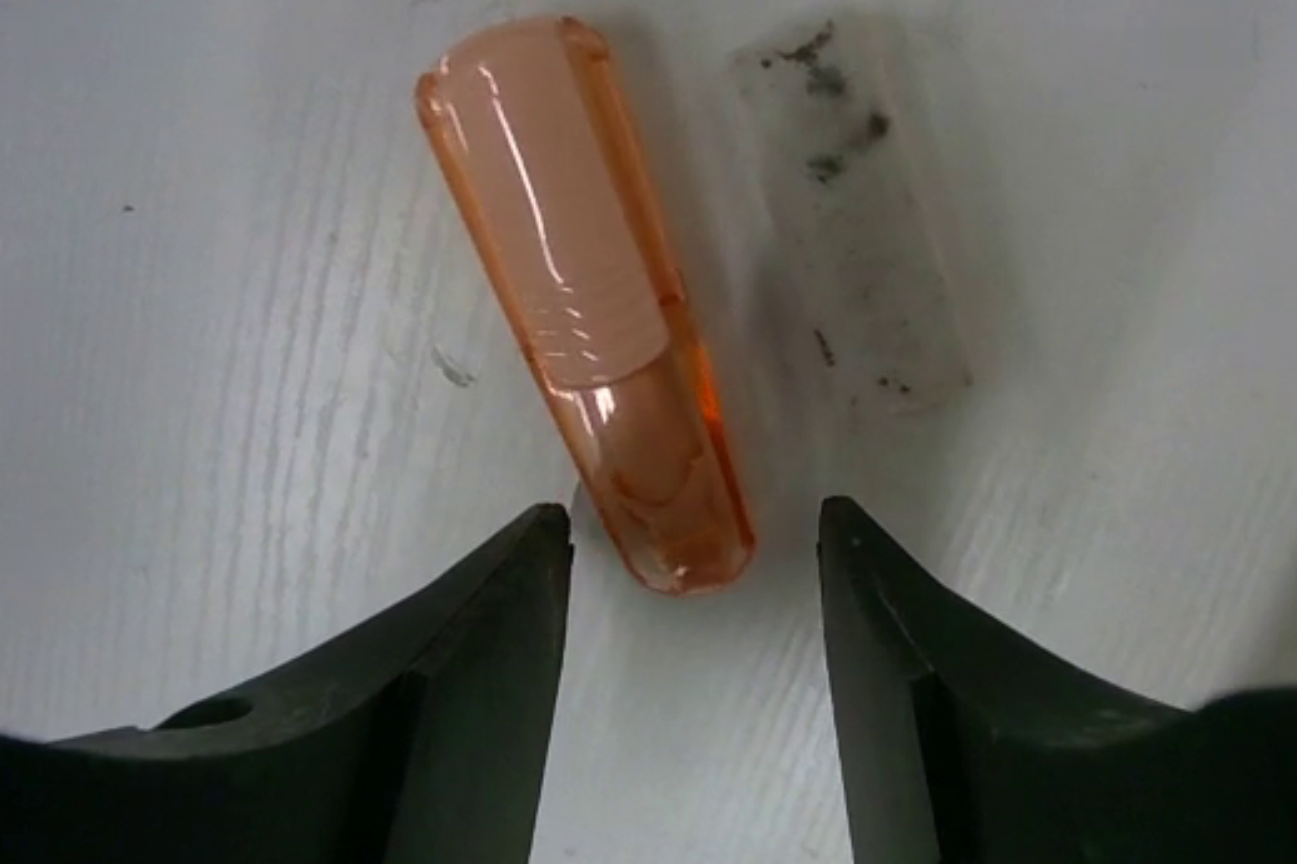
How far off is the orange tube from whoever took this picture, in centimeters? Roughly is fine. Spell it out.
fourteen centimetres
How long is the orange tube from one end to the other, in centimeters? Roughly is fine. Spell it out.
eight centimetres
